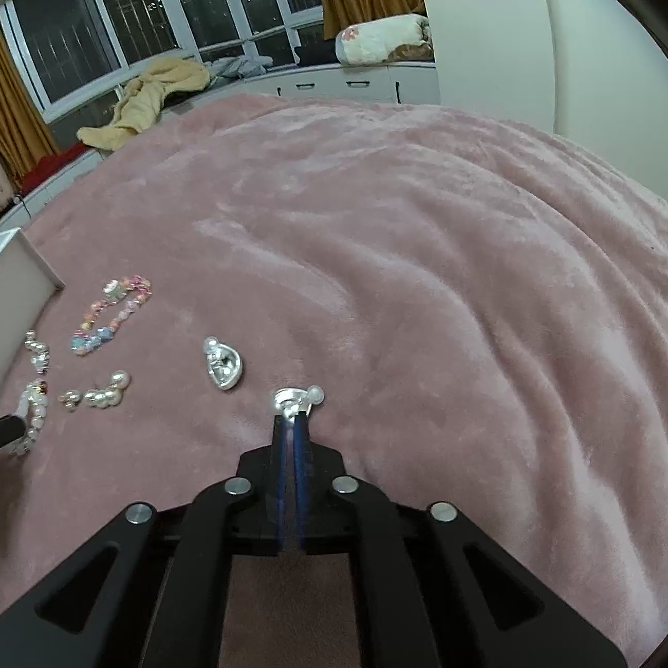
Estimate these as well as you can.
Suppose a camera move to centre the matching silver earring is too large. Which side of centre will the matching silver earring end up on, left or right?
(1) right
(2) left
(1)
Which thirds line would the matching silver earring have to cross the centre of the frame to reach: right or left?
(1) right
(2) left
(1)
